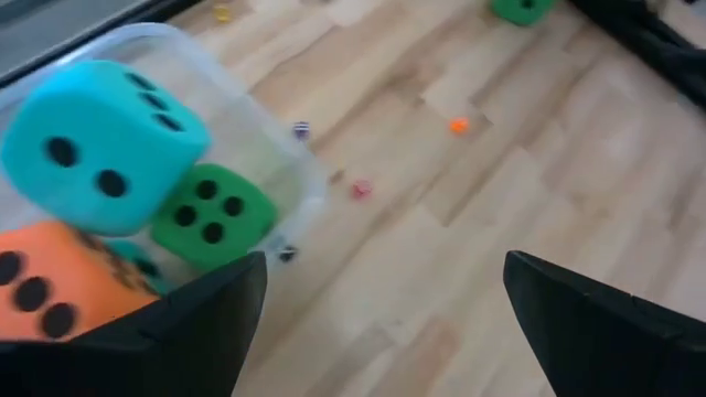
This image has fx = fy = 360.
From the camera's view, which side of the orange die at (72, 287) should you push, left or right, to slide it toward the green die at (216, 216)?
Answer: Left
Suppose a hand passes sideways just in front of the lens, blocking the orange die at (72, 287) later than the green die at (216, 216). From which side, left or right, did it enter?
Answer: Right
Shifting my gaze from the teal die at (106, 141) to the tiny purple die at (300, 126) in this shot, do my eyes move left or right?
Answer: Right
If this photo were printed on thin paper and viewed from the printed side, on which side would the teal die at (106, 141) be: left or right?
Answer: Left
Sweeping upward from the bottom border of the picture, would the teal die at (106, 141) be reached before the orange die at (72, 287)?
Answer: No
